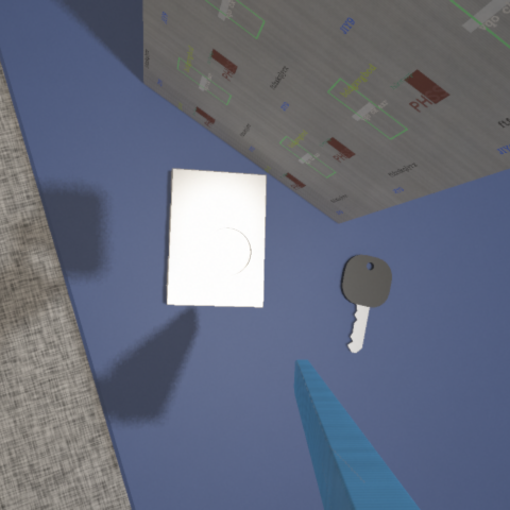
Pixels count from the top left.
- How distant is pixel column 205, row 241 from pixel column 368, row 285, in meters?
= 0.085
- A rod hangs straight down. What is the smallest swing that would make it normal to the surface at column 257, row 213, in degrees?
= 0
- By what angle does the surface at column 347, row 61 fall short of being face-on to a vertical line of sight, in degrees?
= 90
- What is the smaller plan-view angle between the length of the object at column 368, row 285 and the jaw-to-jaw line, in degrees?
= 77
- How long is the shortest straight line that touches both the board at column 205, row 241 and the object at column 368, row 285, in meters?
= 0.042
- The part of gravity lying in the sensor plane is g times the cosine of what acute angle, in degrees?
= 76
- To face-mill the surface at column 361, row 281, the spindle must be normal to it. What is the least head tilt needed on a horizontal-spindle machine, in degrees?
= 90
